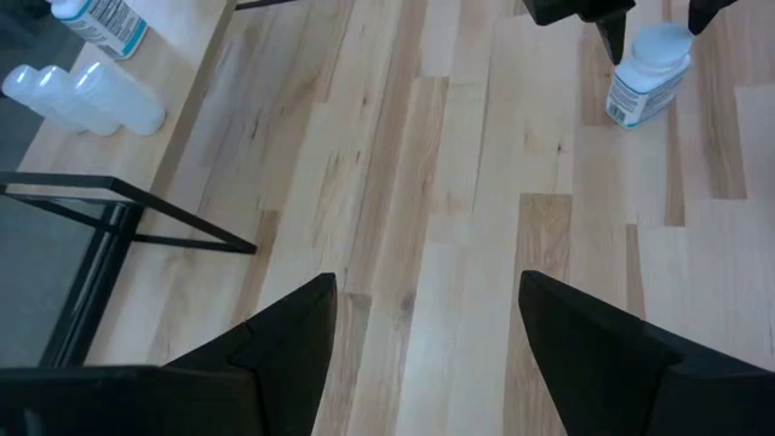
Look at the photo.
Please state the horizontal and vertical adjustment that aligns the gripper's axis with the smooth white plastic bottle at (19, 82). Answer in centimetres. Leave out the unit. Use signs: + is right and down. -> (-33.2, -5.4)
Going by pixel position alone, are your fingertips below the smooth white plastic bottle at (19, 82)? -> yes
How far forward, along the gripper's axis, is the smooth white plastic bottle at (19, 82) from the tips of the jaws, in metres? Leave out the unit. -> 0.259
